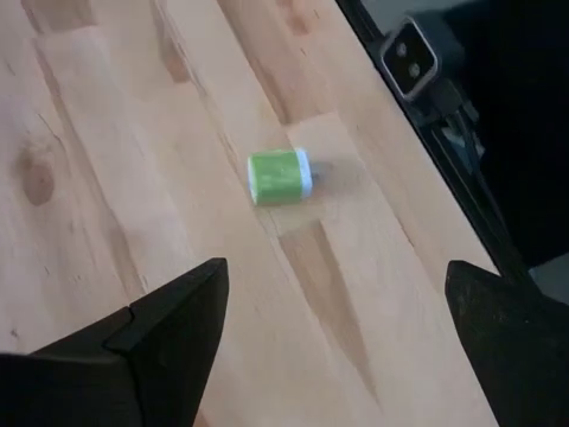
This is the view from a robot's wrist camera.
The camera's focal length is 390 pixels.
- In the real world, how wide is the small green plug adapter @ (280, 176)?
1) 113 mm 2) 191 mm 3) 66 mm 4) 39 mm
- 4
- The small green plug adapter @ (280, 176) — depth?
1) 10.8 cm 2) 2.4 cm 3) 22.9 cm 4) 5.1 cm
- 3
